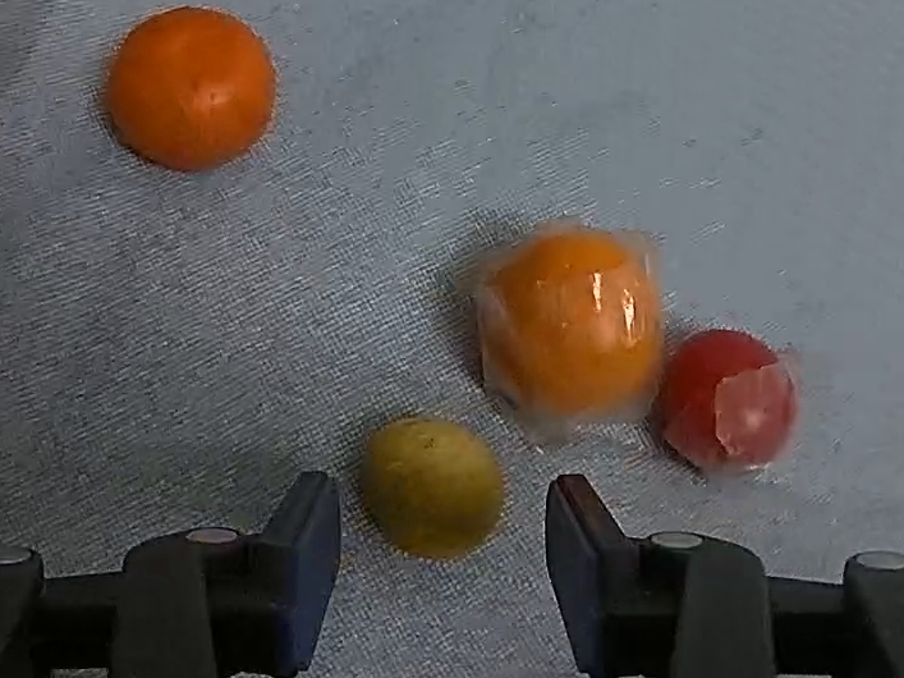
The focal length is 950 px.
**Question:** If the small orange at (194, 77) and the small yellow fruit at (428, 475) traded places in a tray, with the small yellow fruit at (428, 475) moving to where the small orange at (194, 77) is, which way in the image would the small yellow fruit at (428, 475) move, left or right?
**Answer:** left

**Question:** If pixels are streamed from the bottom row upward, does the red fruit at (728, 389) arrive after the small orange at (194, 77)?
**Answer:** no

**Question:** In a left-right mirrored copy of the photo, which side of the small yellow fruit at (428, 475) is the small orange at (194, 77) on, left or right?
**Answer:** right

